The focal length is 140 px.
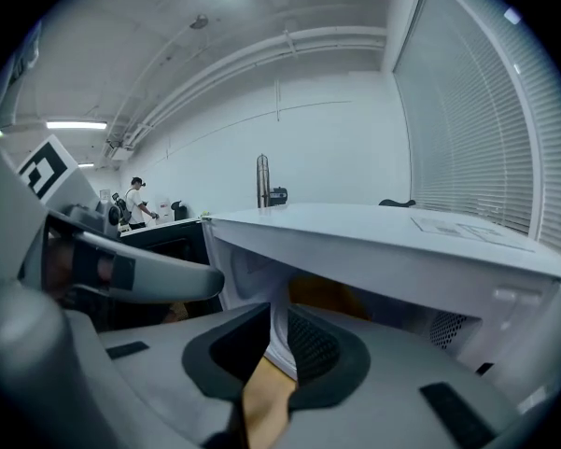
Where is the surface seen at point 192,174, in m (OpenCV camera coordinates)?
(-1.460, -0.856, 2.083)

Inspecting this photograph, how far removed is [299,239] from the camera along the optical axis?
0.092 metres

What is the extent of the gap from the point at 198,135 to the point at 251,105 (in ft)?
3.351

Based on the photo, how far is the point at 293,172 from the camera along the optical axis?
155.4 cm

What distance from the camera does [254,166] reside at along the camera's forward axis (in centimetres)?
170.2

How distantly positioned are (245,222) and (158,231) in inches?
5.31

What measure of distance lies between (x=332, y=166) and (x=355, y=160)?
0.242 metres

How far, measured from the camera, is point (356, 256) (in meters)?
0.068

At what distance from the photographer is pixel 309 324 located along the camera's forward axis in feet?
0.254

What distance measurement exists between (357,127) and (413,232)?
169.8 centimetres

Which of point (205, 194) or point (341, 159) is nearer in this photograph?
point (341, 159)

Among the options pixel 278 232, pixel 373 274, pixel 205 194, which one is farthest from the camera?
pixel 205 194

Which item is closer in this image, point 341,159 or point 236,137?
point 341,159

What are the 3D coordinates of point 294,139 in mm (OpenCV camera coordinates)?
(158, -975, 1484)

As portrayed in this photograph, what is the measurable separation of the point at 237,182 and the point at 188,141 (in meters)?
1.363

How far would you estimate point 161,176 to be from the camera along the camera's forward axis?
2.418 metres

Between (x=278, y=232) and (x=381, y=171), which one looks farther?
(x=381, y=171)

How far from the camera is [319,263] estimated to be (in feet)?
0.281

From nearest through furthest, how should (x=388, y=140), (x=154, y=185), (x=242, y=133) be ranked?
1. (x=388, y=140)
2. (x=242, y=133)
3. (x=154, y=185)

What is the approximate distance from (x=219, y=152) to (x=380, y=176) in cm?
204.1

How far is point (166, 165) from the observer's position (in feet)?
7.568

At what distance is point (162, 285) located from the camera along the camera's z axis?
2.54 inches

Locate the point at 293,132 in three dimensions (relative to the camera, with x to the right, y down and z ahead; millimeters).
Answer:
(148, -1068, 1470)
